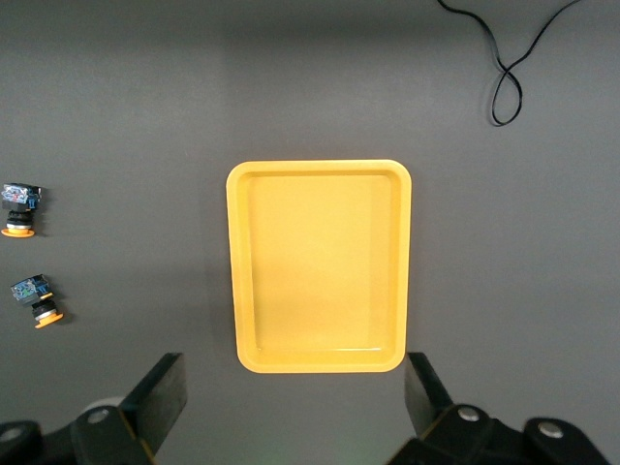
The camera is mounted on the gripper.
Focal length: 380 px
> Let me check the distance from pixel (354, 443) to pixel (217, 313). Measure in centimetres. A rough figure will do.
Around 34 centimetres.
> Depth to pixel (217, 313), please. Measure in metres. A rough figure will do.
The depth is 0.61 metres.
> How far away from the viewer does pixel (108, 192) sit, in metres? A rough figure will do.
The camera is 0.57 metres from pixel (108, 192).
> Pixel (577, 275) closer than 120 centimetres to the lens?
Yep.
